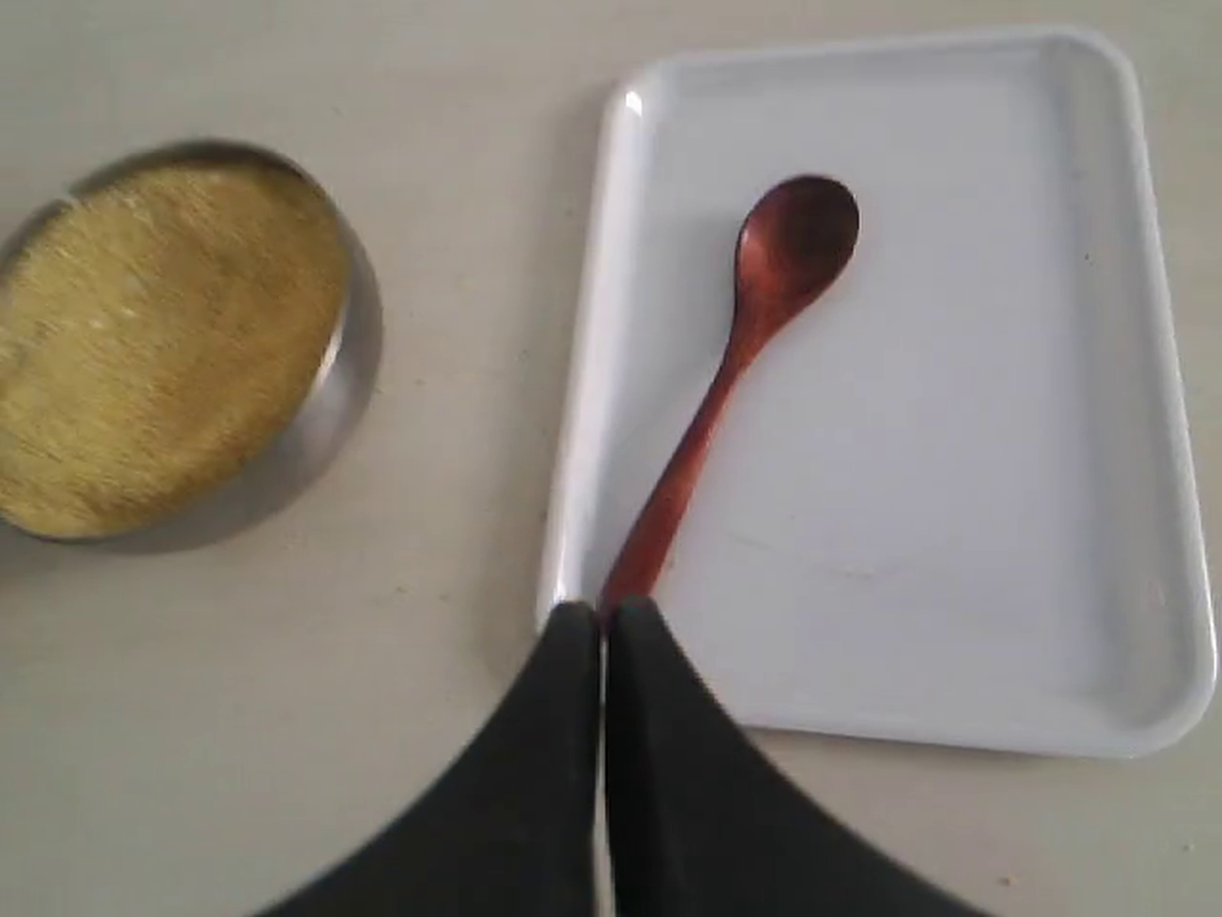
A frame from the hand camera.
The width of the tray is 19.8 cm.
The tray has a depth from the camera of 29.9 cm.
